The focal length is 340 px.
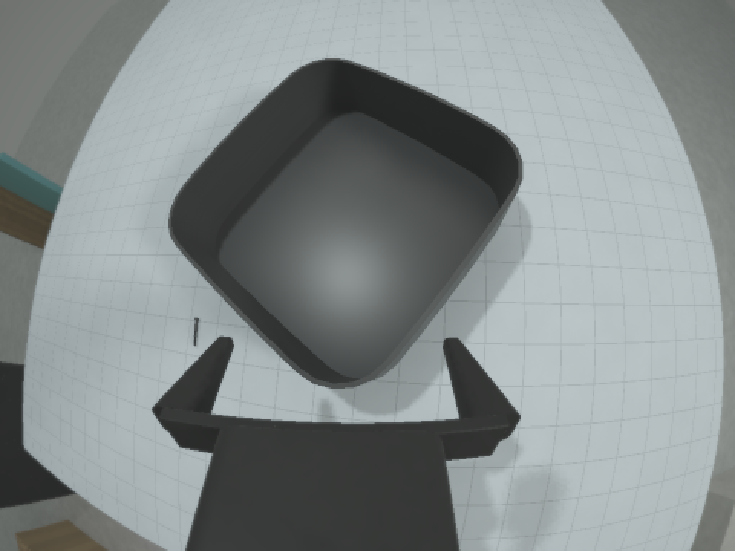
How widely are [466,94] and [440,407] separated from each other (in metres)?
0.302

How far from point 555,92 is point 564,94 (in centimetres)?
1.2

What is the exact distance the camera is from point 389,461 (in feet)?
0.303

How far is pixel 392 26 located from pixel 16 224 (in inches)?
91.25

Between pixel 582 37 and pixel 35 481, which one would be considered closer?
pixel 582 37

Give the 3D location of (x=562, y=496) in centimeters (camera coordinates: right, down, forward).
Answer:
(16.3, 17.9, 20.1)

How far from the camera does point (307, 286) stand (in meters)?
0.275

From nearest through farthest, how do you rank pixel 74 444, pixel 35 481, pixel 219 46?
pixel 74 444, pixel 219 46, pixel 35 481

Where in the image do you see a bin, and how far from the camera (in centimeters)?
[345, 216], 28.7 centimeters

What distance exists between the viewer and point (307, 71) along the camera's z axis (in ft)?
0.856

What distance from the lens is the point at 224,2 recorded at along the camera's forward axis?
45.5cm

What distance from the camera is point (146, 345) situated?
0.289 m

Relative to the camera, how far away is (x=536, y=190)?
270 mm

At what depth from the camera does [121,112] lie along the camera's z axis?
0.409m

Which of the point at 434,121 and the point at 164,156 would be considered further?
the point at 164,156

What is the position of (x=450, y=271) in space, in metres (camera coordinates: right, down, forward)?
(0.066, -0.003, 0.261)

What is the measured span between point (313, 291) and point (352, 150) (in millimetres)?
139

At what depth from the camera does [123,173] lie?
14.25 inches
